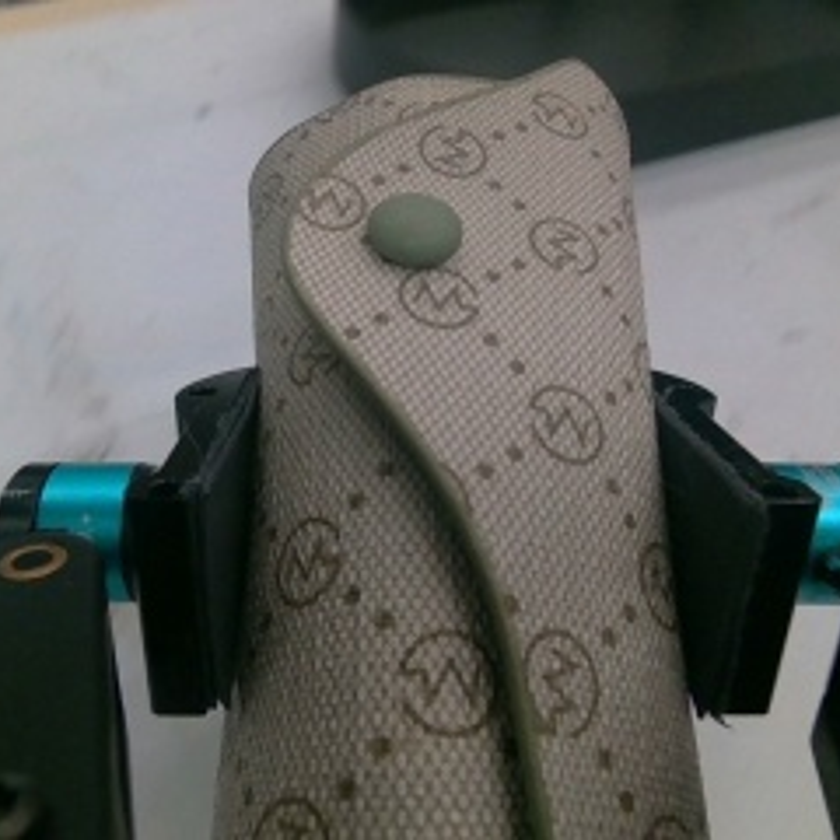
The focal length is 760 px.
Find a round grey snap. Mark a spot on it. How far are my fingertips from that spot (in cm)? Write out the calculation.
Where the fingertips would meet: at (432, 470), depth ≈ 11.4 cm
Round grey snap: at (414, 229), depth ≈ 9.2 cm
Forward = object depth − fingertip depth = 9.2 − 11.4 = -2.2 cm
Right of the fingertips ≈ -0.4 cm
Down from the fingertips ≈ -3.1 cm
Total distance = √(forward² + right² + down²) = √((-2.2)² + (-0.4)² + (-3.1)²) = 3.8 cm
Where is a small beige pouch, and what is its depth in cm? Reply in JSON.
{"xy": [467, 509], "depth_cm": 7.9}
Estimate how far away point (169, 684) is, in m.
0.083
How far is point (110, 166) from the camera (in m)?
0.259
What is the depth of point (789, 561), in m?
0.075
